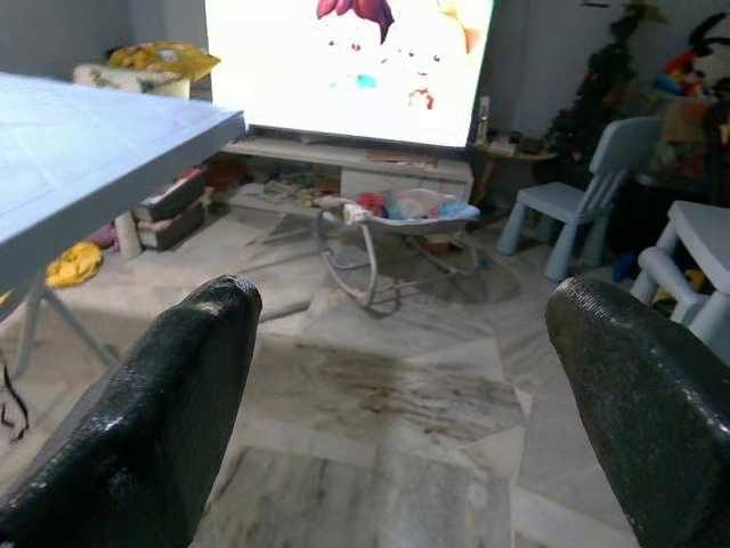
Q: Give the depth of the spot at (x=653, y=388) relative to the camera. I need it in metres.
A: 0.069
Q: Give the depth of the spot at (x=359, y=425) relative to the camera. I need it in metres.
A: 1.151
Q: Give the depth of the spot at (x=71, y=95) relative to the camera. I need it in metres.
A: 0.888
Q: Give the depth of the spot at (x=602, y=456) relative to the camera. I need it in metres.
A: 0.085
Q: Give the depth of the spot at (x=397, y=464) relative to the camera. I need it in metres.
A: 1.067
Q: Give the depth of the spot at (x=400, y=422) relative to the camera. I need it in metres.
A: 1.168
